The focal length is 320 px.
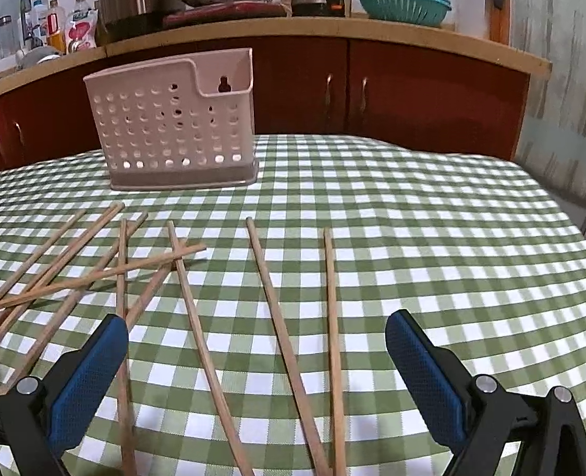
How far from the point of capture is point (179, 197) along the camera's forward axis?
0.33m

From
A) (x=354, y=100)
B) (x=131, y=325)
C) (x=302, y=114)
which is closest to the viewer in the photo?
(x=131, y=325)

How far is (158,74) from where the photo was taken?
0.859 ft

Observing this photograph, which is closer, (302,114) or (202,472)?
(202,472)

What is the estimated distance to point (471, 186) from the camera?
359 millimetres

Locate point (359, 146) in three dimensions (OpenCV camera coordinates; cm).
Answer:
(9.7, -12.9, 43.9)

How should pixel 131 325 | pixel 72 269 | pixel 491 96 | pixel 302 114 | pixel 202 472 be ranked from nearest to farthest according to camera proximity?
pixel 202 472
pixel 131 325
pixel 72 269
pixel 491 96
pixel 302 114

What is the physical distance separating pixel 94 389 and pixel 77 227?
0.27 meters

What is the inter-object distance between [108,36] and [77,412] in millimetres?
1185

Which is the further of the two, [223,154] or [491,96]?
[491,96]

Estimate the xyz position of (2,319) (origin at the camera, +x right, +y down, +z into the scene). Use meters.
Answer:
(-0.238, 0.072, 0.177)

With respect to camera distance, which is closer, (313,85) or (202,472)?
(202,472)

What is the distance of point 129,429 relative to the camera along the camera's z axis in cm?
13.5

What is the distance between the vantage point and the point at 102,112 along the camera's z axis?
0.29 metres

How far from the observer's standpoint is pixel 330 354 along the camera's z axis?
18.1 cm

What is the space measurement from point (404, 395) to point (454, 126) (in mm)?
559

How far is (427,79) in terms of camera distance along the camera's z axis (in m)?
0.52

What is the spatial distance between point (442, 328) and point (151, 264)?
222 millimetres

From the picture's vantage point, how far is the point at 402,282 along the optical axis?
232 mm

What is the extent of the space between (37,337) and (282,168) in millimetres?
316

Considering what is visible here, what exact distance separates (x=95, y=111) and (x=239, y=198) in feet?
0.63

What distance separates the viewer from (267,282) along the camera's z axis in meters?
0.23

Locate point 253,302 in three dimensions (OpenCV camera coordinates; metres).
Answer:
(-0.027, 0.045, 0.217)
